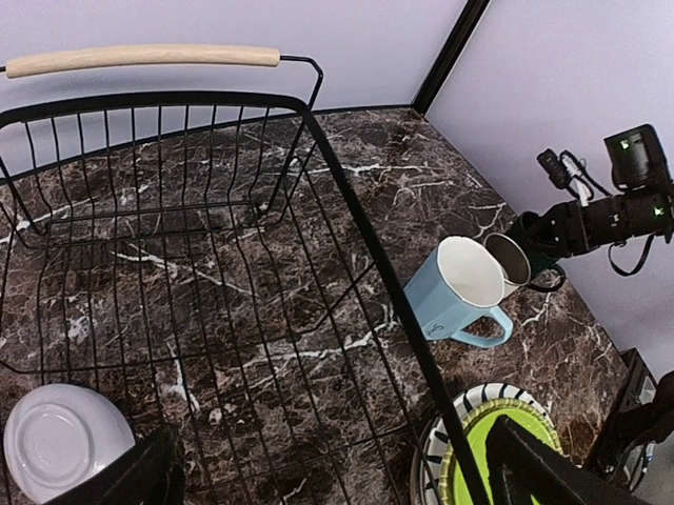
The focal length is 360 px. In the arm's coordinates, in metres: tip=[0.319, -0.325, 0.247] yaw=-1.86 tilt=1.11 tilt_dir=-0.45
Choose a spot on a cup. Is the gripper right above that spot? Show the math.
Cup: at (513, 262)
Going straight down, the gripper lands at: (251, 475)
Offset right in the image ≈ 0.305 m
Offset up in the image ≈ 0.245 m
Image right, in the arm's axes = (cos(yaw), sin(yaw)) = (cos(-1.86), sin(-1.86)) = (-0.285, -0.958)
Image up, in the arm's axes = (-sin(yaw), cos(yaw)) = (0.958, -0.285)
Move = offset right · image right + offset up · image up = 0.305 · (-0.285, -0.958) + 0.245 · (0.958, -0.285) = (0.148, -0.362) m
Target = tip + move = (0.319, -0.325) + (0.148, -0.362) = (0.467, -0.687) m
Distance to move = √(0.148² + (-0.362)²) = 0.391 m
Lined up (within 0.02 m)? 0.391 ≥ 0.02, so no
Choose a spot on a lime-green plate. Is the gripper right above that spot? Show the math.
Lime-green plate: at (480, 420)
Going straight down, the gripper lands at: (251, 475)
Offset right in the image ≈ 0.207 m
Offset up in the image ≈ 0.046 m
Image right, in the arm's axes = (cos(yaw), sin(yaw)) = (cos(-1.86), sin(-1.86)) = (-0.285, -0.958)
Image up, in the arm's axes = (-sin(yaw), cos(yaw)) = (0.958, -0.285)
Move = offset right · image right + offset up · image up = 0.207 · (-0.285, -0.958) + 0.046 · (0.958, -0.285) = (-0.015, -0.211) m
Target = tip + move = (0.319, -0.325) + (-0.015, -0.211) = (0.304, -0.536) m
Distance to move = √((-0.015)² + (-0.211)²) = 0.212 m
Lined up (within 0.02 m)? 0.212 ≥ 0.02, so no
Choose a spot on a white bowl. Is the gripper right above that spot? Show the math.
White bowl: at (66, 431)
Going straight down, the gripper lands at: (251, 475)
Offset right in the image ≈ -0.138 m
Offset up in the image ≈ 0.003 m
Image right, in the arm's axes = (cos(yaw), sin(yaw)) = (cos(-1.86), sin(-1.86)) = (-0.285, -0.958)
Image up, in the arm's axes = (-sin(yaw), cos(yaw)) = (0.958, -0.285)
Move = offset right · image right + offset up · image up = -0.138 · (-0.285, -0.958) + 0.003 · (0.958, -0.285) = (0.042, 0.131) m
Target = tip + move = (0.319, -0.325) + (0.042, 0.131) = (0.361, -0.194) m
Distance to move = √(0.042² + 0.131²) = 0.138 m
Lined up (within 0.02 m)? 0.138 ≥ 0.02, so no
